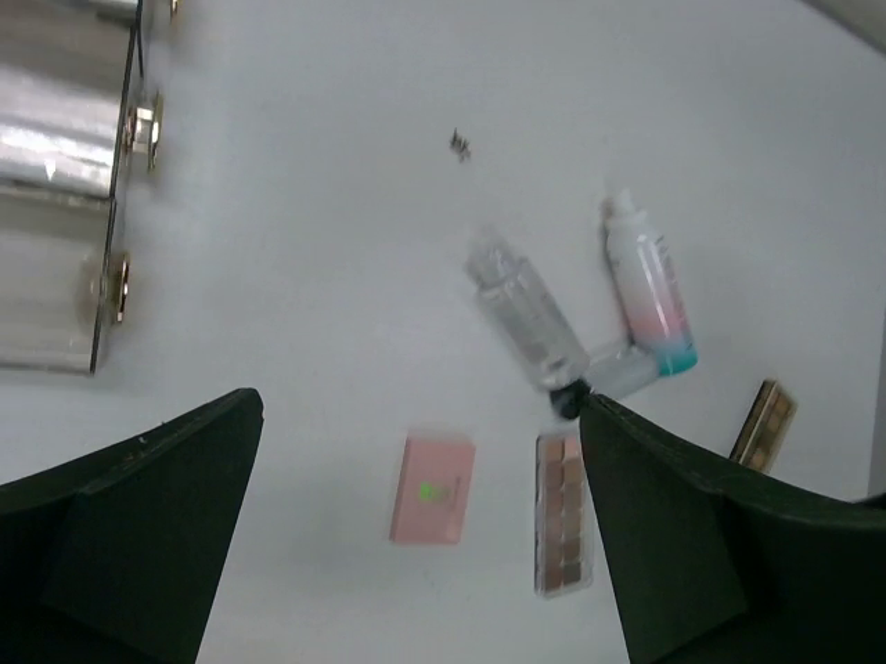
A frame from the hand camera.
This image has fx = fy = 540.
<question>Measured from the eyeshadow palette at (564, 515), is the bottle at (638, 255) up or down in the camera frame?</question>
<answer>Up.</answer>
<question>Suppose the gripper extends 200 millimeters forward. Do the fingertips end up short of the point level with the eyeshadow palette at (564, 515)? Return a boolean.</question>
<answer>False</answer>
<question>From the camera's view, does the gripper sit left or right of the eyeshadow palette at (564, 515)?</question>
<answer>Left.</answer>
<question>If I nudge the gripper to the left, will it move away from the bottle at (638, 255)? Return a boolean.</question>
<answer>True</answer>
